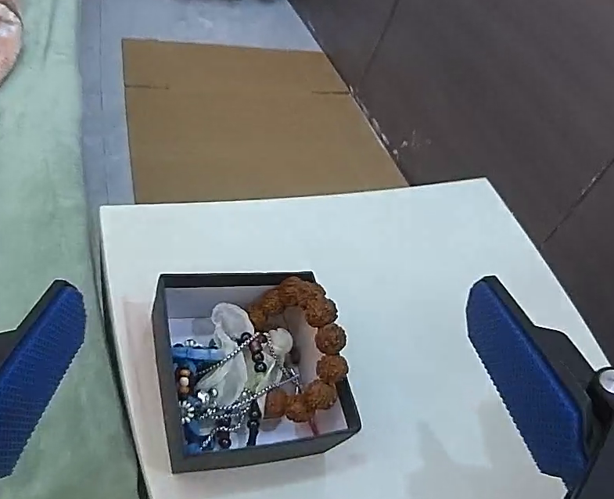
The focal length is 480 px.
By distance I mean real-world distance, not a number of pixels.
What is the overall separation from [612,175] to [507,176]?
26.2 cm

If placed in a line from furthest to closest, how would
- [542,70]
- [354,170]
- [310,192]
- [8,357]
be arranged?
1. [354,170]
2. [310,192]
3. [542,70]
4. [8,357]

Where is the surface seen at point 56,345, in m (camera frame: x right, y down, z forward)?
(-0.054, 0.024, 0.095)

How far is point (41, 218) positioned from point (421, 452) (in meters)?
0.351

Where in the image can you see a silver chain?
(259, 390)

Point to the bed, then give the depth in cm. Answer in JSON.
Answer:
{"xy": [14, 195], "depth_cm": 35.2}

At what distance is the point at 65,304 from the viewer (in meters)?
0.100

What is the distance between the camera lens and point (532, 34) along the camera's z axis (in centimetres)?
83.5

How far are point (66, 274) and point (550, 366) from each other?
341 mm

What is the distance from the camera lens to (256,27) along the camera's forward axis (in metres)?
1.550

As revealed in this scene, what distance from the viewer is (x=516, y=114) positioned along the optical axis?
0.917 metres

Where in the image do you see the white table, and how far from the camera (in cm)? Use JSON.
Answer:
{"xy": [430, 242], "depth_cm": 48.1}

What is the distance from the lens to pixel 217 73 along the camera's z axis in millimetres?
1309

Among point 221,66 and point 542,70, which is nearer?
point 542,70

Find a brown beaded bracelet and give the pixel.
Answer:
(313, 352)

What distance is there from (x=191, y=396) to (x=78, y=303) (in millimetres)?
189

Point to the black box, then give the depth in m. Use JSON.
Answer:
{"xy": [262, 452], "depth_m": 0.262}

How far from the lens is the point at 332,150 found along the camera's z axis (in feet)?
4.108

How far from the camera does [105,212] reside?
0.374m

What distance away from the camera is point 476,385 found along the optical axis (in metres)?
0.391

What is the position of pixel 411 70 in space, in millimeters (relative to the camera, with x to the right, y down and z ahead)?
(283, -463, 1186)

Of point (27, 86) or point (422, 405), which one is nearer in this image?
point (422, 405)
